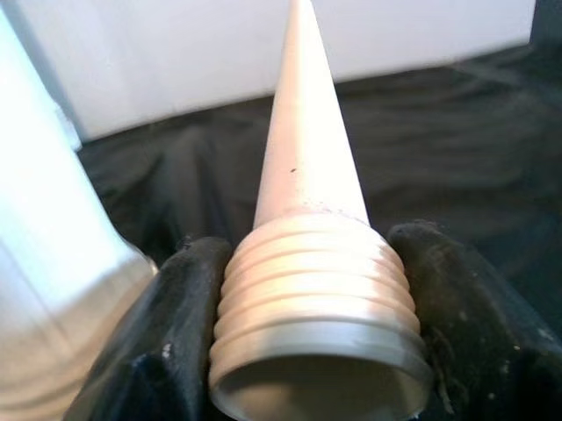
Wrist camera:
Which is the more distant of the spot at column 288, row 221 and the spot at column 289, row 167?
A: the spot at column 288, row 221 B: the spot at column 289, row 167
B
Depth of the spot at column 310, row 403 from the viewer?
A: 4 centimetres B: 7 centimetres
B
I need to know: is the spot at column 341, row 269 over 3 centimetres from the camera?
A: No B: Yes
B
